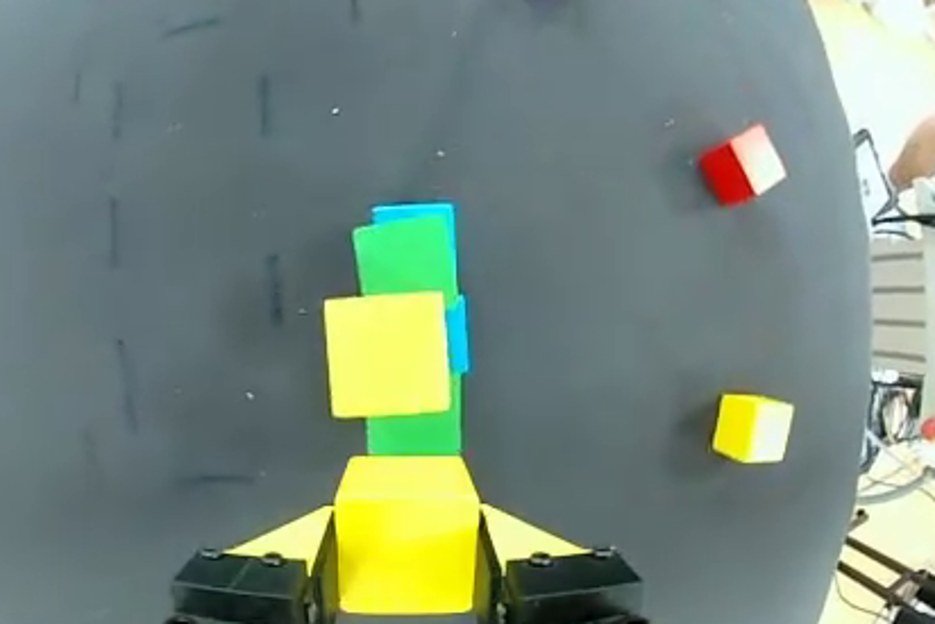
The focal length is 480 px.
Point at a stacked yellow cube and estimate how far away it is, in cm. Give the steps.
Pixel: (389, 352)
Edges: (383, 296), (392, 416)
Size in the image = sqrt((392 - 383)^2 + (416 - 296)^2) = 120 px
Actual size ≈ 3.0 cm
Distance from the camera = focal length * actual size / size in the image = 480 * 3.0 / 120 = 12.0 cm
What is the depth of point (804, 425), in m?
0.213
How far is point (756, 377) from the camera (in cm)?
21.1
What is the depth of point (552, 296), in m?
0.208
